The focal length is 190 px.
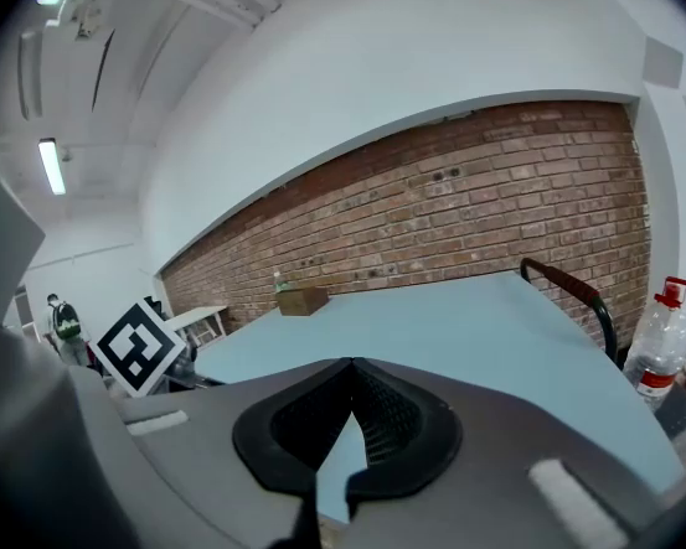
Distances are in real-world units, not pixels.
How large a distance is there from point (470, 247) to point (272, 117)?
44.22 inches

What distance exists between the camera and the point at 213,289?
164.1cm

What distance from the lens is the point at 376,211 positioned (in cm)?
79.5

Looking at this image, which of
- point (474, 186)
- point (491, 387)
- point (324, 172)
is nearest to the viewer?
point (491, 387)

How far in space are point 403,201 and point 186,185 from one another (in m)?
1.76

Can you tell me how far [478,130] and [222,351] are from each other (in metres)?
1.32

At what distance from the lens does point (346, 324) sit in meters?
0.63

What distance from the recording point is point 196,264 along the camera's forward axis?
67.61 inches

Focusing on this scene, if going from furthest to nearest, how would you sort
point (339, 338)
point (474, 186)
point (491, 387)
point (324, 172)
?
point (324, 172), point (474, 186), point (339, 338), point (491, 387)

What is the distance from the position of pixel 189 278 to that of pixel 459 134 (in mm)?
2750

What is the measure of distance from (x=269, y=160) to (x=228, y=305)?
4.329 feet

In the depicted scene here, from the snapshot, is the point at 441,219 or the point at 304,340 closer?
the point at 304,340

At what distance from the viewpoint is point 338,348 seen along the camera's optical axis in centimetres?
48.6

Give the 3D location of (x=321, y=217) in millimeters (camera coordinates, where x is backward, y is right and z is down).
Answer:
(-922, -108, -289)

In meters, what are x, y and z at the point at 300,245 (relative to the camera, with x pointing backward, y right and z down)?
(-1.027, -0.236, -0.159)

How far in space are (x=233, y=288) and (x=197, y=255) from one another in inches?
26.64

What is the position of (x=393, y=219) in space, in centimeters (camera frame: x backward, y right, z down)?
(-77.0, 21.9, -23.6)

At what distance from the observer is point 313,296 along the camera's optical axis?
2.677 feet

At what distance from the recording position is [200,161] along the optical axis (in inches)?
43.41

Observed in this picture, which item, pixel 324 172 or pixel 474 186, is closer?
pixel 474 186

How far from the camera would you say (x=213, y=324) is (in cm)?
151.5

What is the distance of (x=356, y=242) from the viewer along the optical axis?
875mm

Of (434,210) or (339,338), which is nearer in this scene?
(339,338)
